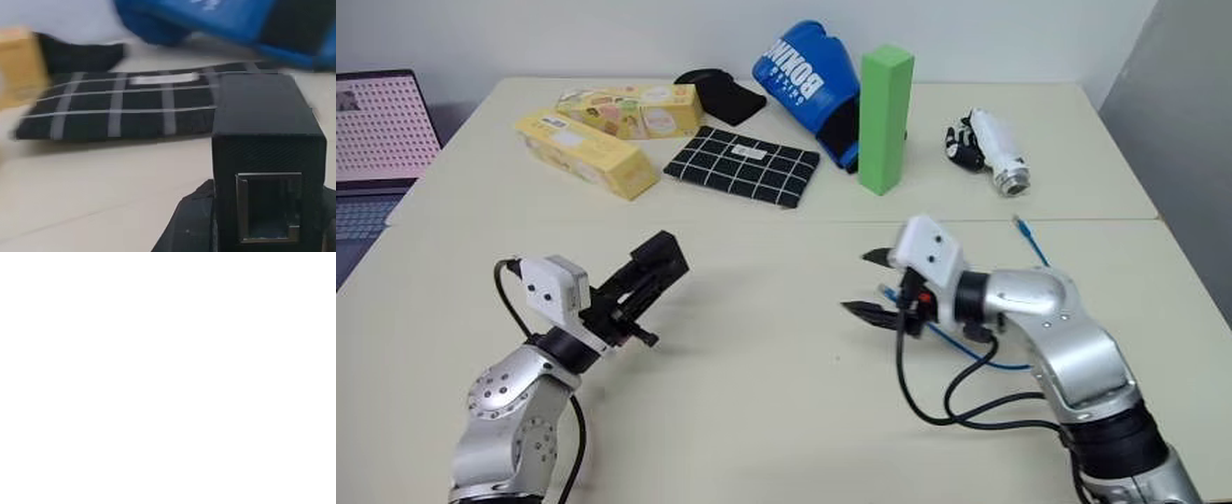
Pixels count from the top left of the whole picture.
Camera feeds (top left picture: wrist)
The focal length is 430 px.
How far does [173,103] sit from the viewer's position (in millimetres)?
325

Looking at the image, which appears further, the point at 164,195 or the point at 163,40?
the point at 163,40

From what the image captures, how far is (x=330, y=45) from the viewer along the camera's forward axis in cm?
41.2

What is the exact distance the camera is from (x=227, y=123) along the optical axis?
79mm

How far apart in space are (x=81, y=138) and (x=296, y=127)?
24.5cm

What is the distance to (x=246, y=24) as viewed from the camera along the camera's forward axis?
44.9 centimetres

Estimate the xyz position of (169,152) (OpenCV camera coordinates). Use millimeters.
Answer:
(2, 19, 295)

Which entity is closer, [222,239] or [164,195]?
[222,239]

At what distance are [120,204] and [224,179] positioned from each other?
0.181 meters

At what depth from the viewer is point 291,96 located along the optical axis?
0.095m

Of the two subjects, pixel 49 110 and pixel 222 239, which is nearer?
pixel 222 239

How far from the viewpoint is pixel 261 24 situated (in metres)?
0.448

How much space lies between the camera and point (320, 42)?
0.417 m

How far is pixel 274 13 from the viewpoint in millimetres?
451

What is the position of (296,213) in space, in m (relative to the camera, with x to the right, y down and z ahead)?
(0.023, 0.016, 0.073)

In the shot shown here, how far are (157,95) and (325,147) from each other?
272mm

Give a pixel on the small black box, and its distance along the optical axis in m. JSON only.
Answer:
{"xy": [267, 225], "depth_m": 0.074}

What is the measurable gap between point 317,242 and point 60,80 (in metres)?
0.351
